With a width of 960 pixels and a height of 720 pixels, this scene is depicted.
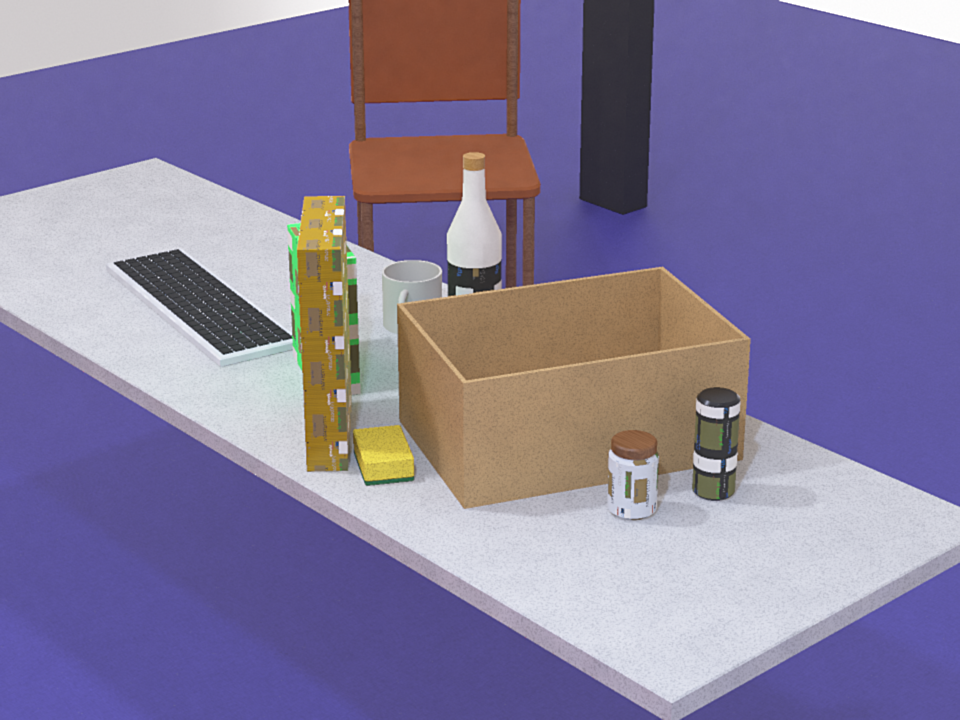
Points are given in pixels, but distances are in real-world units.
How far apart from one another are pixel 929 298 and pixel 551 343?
269.9cm

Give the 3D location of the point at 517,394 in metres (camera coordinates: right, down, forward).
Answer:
(0.045, 0.042, 2.328)

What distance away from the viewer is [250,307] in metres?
2.904

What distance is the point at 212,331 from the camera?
9.254 ft

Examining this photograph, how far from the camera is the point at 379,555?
387.1cm

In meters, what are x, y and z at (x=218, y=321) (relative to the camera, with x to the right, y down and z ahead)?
(-0.386, -0.057, 2.854)

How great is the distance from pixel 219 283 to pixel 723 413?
976mm

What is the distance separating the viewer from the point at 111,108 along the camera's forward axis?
6.641m

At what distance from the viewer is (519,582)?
220.8cm

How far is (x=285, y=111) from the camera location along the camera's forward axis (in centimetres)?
660.6

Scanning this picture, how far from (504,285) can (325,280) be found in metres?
2.836

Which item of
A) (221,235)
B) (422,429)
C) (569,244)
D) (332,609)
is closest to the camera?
(422,429)

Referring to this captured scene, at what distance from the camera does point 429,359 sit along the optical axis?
95.06 inches

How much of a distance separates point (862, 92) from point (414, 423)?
4627 millimetres

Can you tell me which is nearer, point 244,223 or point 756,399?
point 244,223

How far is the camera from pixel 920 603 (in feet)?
12.144

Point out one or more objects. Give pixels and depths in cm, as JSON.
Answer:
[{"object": "box", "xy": [325, 332], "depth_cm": 237.7}, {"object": "can", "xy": [716, 443], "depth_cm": 234.7}]

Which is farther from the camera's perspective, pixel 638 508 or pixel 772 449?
pixel 772 449
